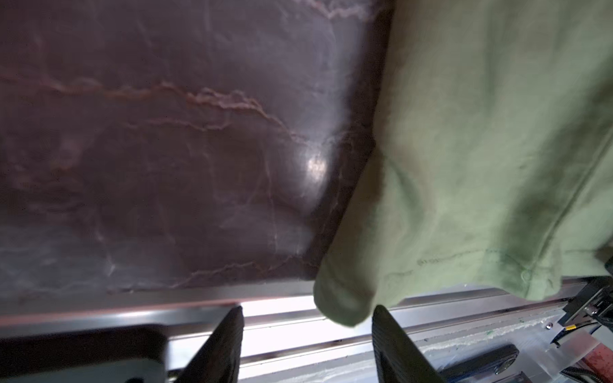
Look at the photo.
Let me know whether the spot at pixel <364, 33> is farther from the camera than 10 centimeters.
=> no
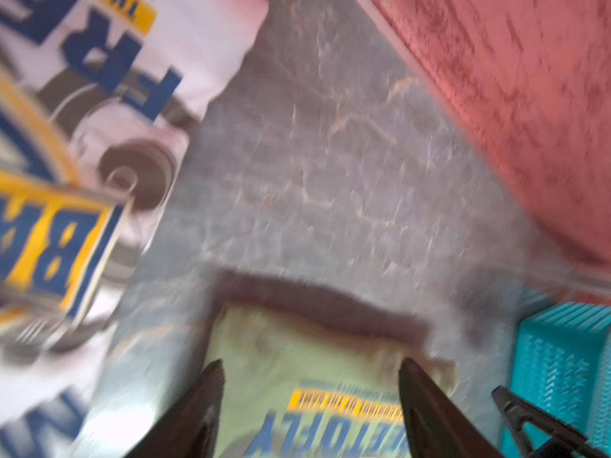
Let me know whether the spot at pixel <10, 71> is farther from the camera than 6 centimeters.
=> yes
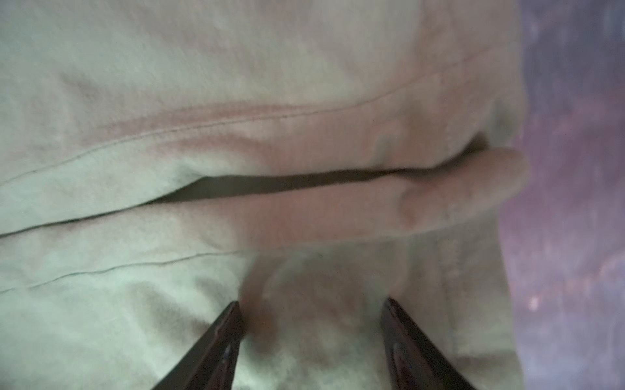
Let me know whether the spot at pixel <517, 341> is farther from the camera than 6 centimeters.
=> yes
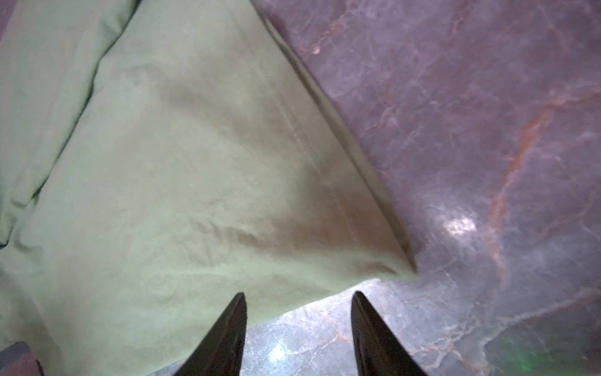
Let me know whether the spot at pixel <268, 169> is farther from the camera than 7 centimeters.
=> yes
